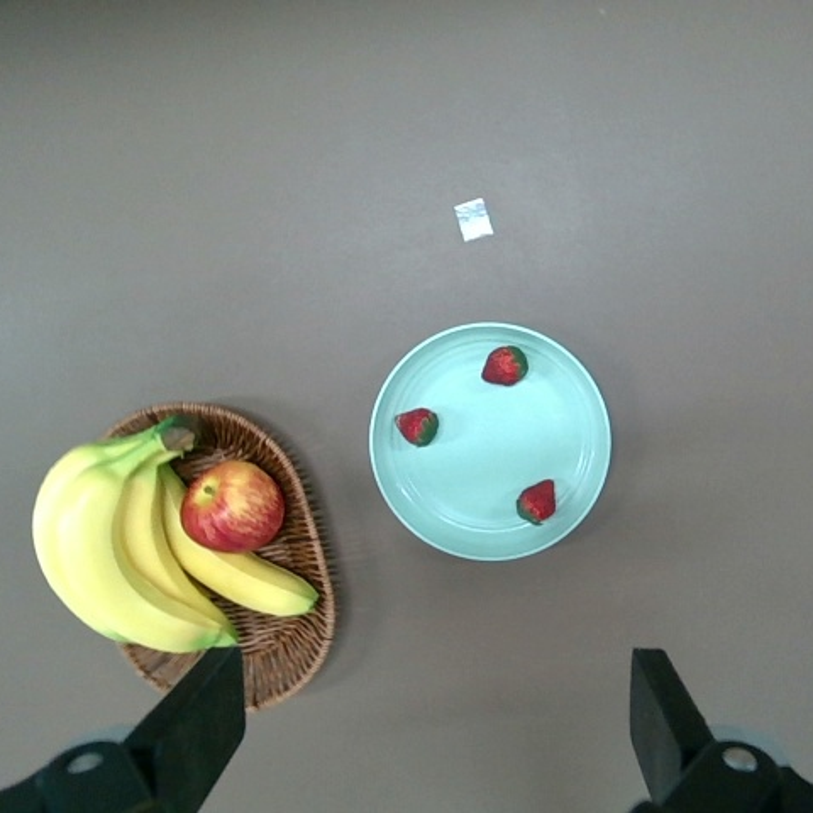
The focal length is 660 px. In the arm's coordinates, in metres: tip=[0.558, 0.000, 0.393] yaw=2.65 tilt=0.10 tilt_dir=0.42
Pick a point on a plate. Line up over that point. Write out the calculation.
Plate: at (507, 439)
Spot straight below the gripper: (498, 408)
Gap right in the picture ~ 0.007 m
Gap up in the picture ~ -0.026 m
Picture right, in the arm's axes = (cos(yaw), sin(yaw)) = (cos(2.65), sin(2.65)) = (-0.882, 0.472)
Picture up, in the arm's axes = (-sin(yaw), cos(yaw)) = (-0.472, -0.882)
Move = gap right * picture right + gap up * picture up = 0.007 * (-0.882, 0.472) + (-0.026) * (-0.472, -0.882) = (0.006, 0.026) m
Goal = tip + move = (0.558, 0.000) + (0.006, 0.026) = (0.564, 0.026) m
Length of the move = sqrt(0.006**2 + 0.026**2) = 0.027 m
Lined up before the move (within 0.02 m)? 0.027 >= 0.02, so no
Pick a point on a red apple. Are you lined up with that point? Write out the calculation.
Red apple: at (232, 507)
Spot straight below the gripper: (498, 408)
Gap right in the picture ~ -0.204 m
Gap up in the picture ~ -0.064 m
Picture right, in the arm's axes = (cos(yaw), sin(yaw)) = (cos(2.65), sin(2.65)) = (-0.882, 0.472)
Picture up, in the arm's axes = (-sin(yaw), cos(yaw)) = (-0.472, -0.882)
Move = gap right * picture right + gap up * picture up = -0.204 * (-0.882, 0.472) + (-0.064) * (-0.472, -0.882) = (0.210, -0.040) m
Goal = tip + move = (0.558, 0.000) + (0.210, -0.040) = (0.768, -0.040) m
Length of the move = sqrt(0.210**2 + (-0.040)**2) = 0.214 m
Lined up (within 0.02 m)? 0.214 >= 0.02, so no
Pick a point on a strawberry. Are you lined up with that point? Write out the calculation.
Strawberry: at (507, 365)
Spot straight below the gripper: (498, 408)
Gap right in the picture ~ 0.008 m
Gap up in the picture ~ 0.038 m
Picture right, in the arm's axes = (cos(yaw), sin(yaw)) = (cos(2.65), sin(2.65)) = (-0.882, 0.472)
Picture up, in the arm's axes = (-sin(yaw), cos(yaw)) = (-0.472, -0.882)
Move = gap right * picture right + gap up * picture up = 0.008 * (-0.882, 0.472) + 0.038 * (-0.472, -0.882) = (-0.025, -0.030) m
Goal = tip + move = (0.558, 0.000) + (-0.025, -0.030) = (0.533, -0.030) m
Length of the move = sqrt((-0.025)**2 + (-0.030)**2) = 0.039 m
Lined up (within 0.02 m)? 0.039 >= 0.02, so no
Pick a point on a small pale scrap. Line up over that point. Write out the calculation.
Small pale scrap: at (473, 221)
Spot straight below the gripper: (498, 408)
Gap right in the picture ~ -0.018 m
Gap up in the picture ~ 0.155 m
Picture right, in the arm's axes = (cos(yaw), sin(yaw)) = (cos(2.65), sin(2.65)) = (-0.882, 0.472)
Picture up, in the arm's axes = (-sin(yaw), cos(yaw)) = (-0.472, -0.882)
Move = gap right * picture right + gap up * picture up = -0.018 * (-0.882, 0.472) + 0.155 * (-0.472, -0.882) = (-0.057, -0.145) m
Goal = tip + move = (0.558, 0.000) + (-0.057, -0.145) = (0.501, -0.145) m
Length of the move = sqrt((-0.057)**2 + (-0.145)**2) = 0.156 m
Lined up before the move (within 0.02 m)? 0.156 >= 0.02, so no
